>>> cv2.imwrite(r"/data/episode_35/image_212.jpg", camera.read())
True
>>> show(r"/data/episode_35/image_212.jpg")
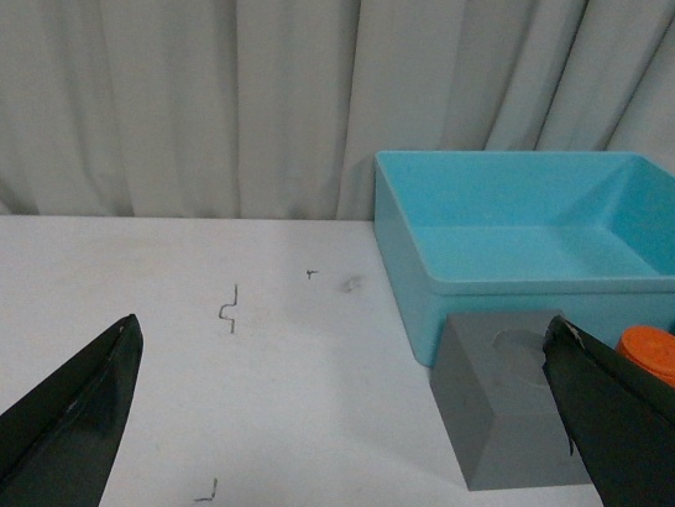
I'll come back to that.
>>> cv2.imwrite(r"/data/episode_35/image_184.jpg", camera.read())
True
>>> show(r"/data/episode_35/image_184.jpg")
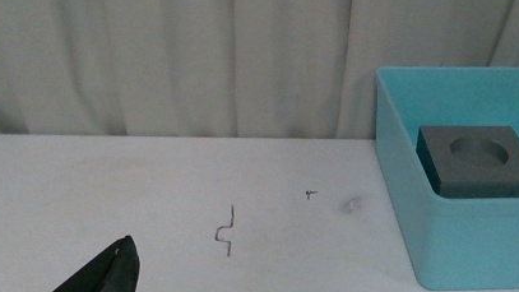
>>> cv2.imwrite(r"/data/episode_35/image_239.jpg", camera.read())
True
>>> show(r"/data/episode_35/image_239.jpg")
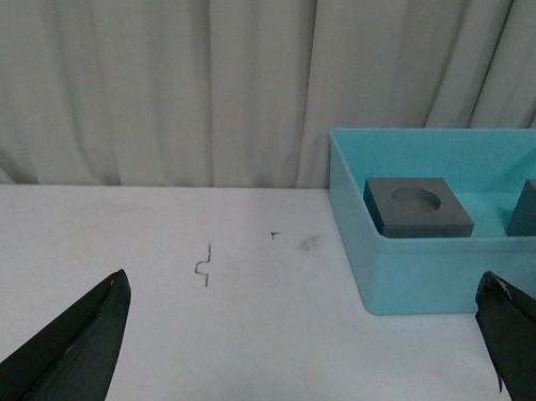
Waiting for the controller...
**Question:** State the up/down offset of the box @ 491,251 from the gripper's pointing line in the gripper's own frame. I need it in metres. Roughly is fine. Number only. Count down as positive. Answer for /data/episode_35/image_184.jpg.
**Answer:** +0.21

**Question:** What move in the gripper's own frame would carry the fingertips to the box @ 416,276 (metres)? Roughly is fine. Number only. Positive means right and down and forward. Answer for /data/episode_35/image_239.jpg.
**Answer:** [+0.14, +0.20, +0.22]

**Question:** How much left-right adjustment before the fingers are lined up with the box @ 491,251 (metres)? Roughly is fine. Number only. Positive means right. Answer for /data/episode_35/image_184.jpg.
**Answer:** +0.15

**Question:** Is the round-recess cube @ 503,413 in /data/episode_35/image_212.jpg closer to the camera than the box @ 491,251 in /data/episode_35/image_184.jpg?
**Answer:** yes

